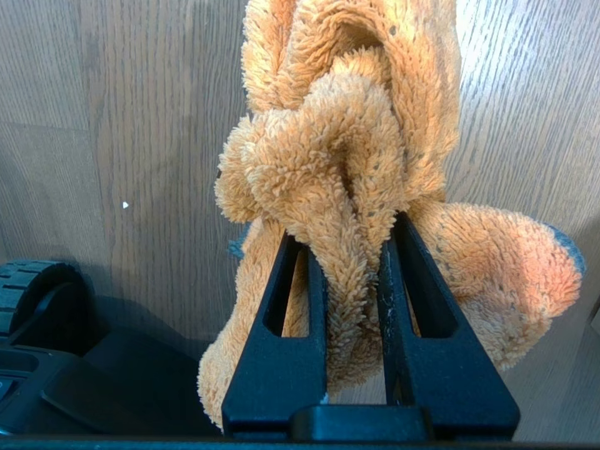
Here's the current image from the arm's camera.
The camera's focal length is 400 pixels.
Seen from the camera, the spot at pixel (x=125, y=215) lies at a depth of 48.0 cm.
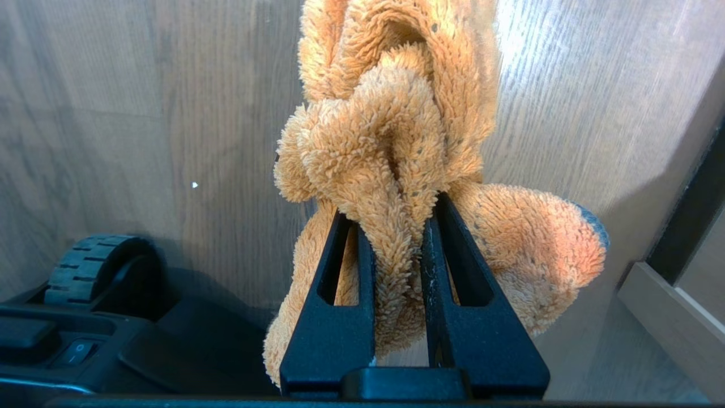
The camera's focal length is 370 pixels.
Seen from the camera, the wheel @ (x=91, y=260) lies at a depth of 41.0 cm.
